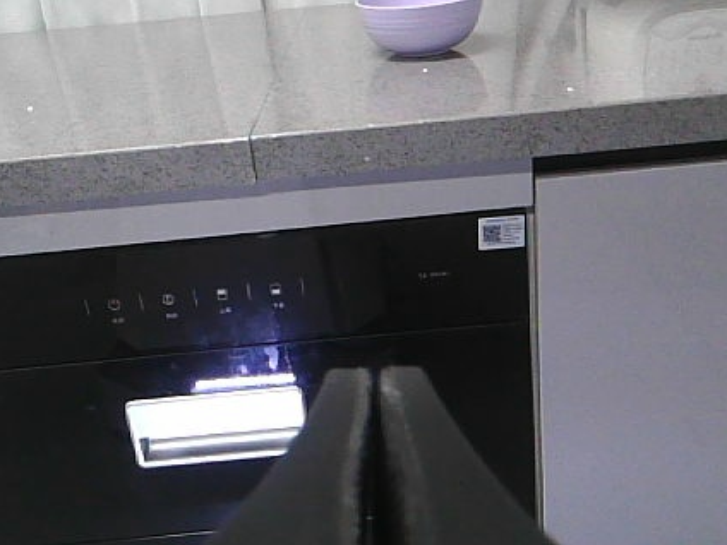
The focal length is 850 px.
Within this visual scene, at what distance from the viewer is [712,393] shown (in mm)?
792

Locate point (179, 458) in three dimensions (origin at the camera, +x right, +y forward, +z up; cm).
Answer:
(-17.4, 83.1, -17.6)

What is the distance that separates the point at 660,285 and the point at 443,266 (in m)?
0.188

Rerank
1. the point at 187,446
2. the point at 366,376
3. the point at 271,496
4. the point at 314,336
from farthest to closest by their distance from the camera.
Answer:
the point at 187,446
the point at 314,336
the point at 366,376
the point at 271,496

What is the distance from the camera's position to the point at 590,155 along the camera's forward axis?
0.704m

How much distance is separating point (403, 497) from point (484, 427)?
29.41 inches

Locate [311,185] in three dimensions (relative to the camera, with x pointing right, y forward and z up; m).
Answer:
(-0.043, 0.700, 0.071)

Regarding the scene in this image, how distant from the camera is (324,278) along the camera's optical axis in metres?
0.744

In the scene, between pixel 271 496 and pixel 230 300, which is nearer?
pixel 271 496

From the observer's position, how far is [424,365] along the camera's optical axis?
785 mm

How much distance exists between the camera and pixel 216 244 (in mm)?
729

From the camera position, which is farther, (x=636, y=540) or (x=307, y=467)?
(x=636, y=540)

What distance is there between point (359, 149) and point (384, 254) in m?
0.105

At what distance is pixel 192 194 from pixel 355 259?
147mm

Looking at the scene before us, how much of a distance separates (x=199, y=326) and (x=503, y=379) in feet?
0.914

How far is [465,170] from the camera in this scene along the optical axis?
696 millimetres

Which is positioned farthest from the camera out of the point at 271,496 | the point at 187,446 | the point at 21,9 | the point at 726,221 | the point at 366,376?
the point at 21,9

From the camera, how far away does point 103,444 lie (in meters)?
0.823

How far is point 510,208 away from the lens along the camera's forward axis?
2.350 feet

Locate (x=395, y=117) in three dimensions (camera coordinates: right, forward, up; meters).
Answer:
(0.026, 0.684, 0.125)

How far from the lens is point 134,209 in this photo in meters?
0.709

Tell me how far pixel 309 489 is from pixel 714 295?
2.383ft

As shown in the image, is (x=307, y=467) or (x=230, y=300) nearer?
(x=307, y=467)
